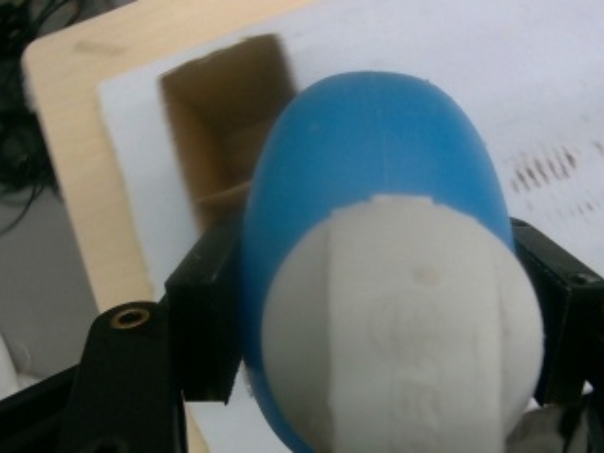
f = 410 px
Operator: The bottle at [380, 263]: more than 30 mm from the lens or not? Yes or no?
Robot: yes
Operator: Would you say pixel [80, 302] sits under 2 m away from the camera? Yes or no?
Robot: yes
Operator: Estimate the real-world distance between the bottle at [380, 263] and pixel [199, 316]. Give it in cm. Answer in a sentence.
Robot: The estimated distance from pixel [199, 316] to the bottle at [380, 263] is 3.4 cm.
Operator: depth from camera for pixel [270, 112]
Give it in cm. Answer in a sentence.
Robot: In this image, the depth of pixel [270, 112] is roughly 44.3 cm.
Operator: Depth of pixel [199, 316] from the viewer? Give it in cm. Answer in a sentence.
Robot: The distance between the lens and pixel [199, 316] is 7.1 cm.
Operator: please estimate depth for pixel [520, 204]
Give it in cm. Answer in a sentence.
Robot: Pixel [520, 204] is at a depth of 42.9 cm.
